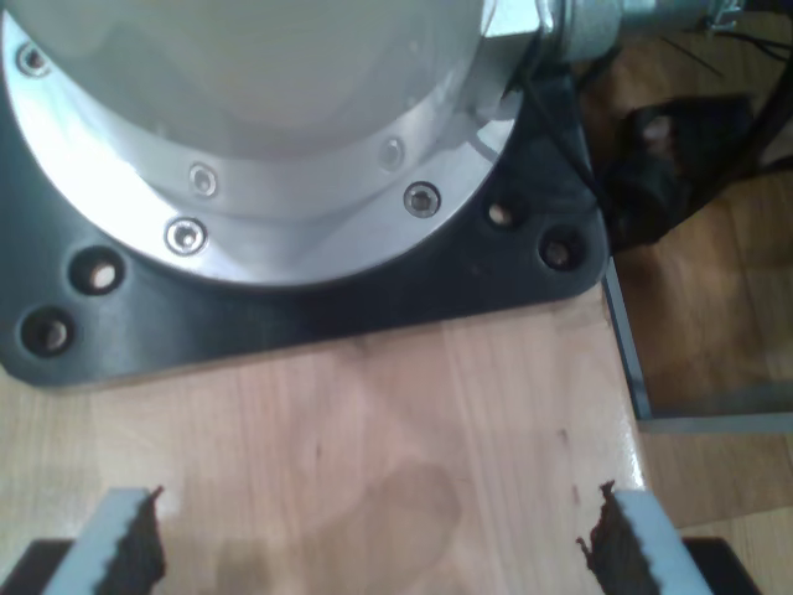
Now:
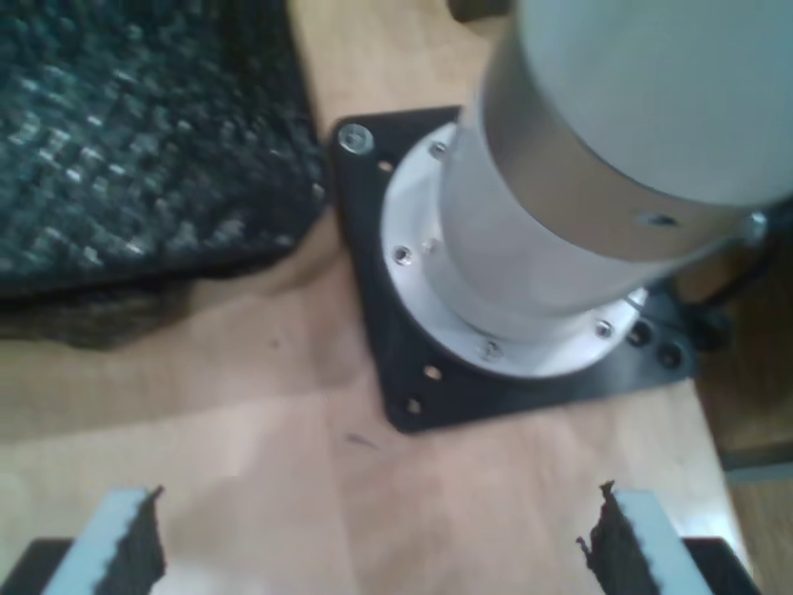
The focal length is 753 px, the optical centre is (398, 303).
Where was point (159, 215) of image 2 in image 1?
out of view
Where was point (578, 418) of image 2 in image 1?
[380, 360]
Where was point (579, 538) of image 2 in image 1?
[356, 580]
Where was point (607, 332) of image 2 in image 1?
[432, 205]
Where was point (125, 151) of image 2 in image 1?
out of view
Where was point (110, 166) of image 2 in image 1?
out of view
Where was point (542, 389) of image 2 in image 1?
[310, 309]
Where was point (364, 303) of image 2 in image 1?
out of view
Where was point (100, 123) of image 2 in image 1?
out of view
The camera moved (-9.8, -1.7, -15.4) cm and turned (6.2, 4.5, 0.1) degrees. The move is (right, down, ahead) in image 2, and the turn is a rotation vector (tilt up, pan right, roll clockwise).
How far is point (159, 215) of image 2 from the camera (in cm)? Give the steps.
Same point in image 1: out of view, so can't triangulate
Estimated depth ≈ 23.1 cm
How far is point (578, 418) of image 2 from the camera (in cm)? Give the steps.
Same point in image 1: (380, 360)
Lens distortion: small
With the camera's turn undone = (380, 360) rotated by (-6.2, -4.5, -0.1) degrees = (320, 444)
Parallax in x = 320 - 578 = -258 px
Pixels from centre = 320 - 398 = -78 px
Depth = (focal length × move right - pixels from centre × move ahead) / parallax = (753 × (-9.8) - (-78) × (-15.4)) / (-258) = (-7379.4 - 1201.2) / (-258) = -8580.6 / (-258) = 33.3 cm
